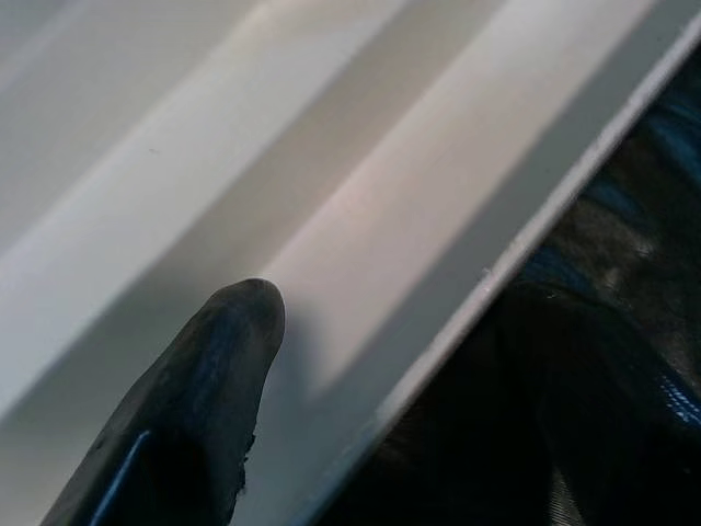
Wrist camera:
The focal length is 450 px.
For this image, determine the depth of the spot at (x=428, y=186).
Answer: 13.0 cm
Which is closer: the spot at (x=194, y=332), the spot at (x=246, y=264)?
Answer: the spot at (x=194, y=332)
At what distance from the camera does the spot at (x=490, y=59) appear?
Answer: 13.9 cm
I'd like to know the distance between the spot at (x=342, y=346) and the spot at (x=428, y=186).
Answer: 5.3 cm
